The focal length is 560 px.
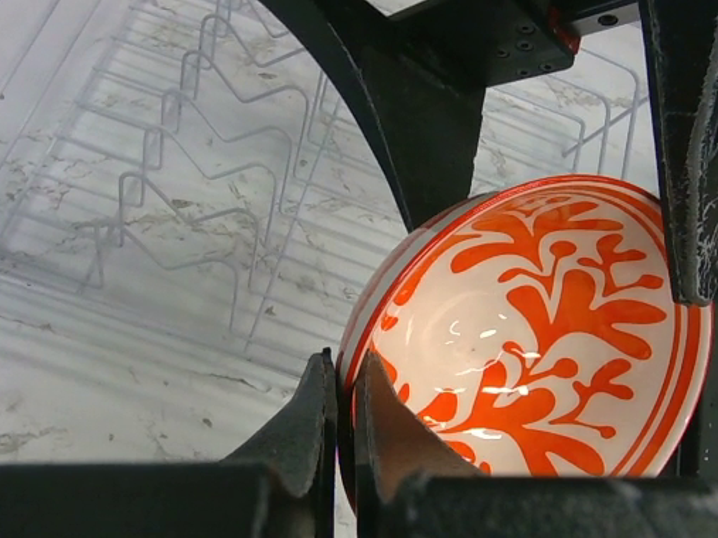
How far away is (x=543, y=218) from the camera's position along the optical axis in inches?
6.26

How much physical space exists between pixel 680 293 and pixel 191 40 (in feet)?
1.366

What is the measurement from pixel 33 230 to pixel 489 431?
0.334m

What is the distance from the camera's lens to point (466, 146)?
214mm

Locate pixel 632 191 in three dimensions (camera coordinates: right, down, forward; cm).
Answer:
(6.9, -1.9, 14.1)

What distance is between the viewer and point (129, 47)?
16.98 inches

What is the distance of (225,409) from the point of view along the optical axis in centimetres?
35.7

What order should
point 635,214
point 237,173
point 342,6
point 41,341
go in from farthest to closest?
1. point 237,173
2. point 41,341
3. point 342,6
4. point 635,214

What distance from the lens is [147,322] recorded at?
0.366 metres

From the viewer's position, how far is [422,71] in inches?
7.84

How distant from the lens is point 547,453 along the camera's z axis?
0.182 meters

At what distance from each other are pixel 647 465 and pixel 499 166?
32.6cm

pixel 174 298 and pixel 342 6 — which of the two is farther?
pixel 174 298

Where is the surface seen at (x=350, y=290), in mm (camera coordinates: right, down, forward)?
(-6, 16, 400)

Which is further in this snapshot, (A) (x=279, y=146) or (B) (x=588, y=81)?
(B) (x=588, y=81)

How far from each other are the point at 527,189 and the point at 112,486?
0.405 feet

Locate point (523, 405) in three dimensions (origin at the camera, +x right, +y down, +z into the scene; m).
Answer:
(0.056, 0.047, 0.187)

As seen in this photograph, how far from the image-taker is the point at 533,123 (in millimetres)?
479

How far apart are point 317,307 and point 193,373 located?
0.311ft

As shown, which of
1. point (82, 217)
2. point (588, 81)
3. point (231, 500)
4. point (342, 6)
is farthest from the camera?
point (588, 81)

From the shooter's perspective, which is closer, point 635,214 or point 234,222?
point 635,214

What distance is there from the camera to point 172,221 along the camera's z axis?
39.2cm
